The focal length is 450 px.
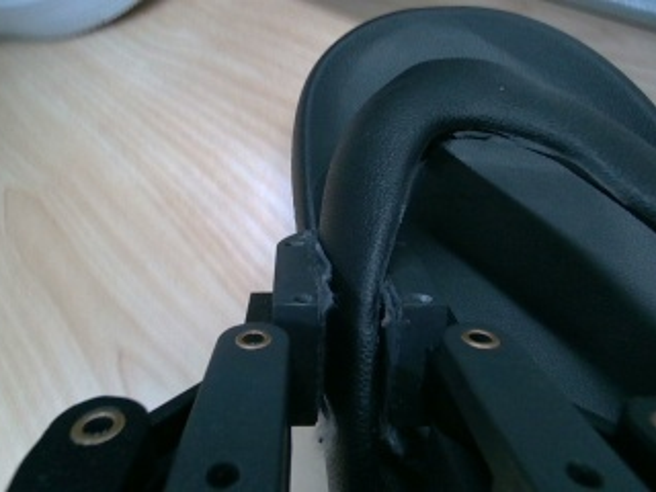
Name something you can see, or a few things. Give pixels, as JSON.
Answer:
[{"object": "black sandal", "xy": [488, 206]}]

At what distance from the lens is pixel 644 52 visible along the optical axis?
0.176m

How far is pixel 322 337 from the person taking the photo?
77mm

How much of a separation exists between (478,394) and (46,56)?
0.326 meters

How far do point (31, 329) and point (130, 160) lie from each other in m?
0.087

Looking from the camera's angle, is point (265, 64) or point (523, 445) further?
point (265, 64)

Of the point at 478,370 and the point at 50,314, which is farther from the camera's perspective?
the point at 50,314

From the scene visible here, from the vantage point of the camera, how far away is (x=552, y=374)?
0.103 metres

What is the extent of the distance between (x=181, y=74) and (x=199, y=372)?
160 mm

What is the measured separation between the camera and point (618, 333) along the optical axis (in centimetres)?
10.0

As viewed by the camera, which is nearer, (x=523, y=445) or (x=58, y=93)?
(x=523, y=445)

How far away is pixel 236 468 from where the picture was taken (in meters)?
0.048

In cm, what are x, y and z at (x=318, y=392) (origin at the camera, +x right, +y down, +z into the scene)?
(-0.2, 2.6, 7.9)

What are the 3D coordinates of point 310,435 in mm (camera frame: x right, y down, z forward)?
(-5, 48, 113)

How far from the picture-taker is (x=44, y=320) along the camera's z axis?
18.0 cm

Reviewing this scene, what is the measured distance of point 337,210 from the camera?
94mm

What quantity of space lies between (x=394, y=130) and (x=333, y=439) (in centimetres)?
6.2

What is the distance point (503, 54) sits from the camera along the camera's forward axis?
153mm
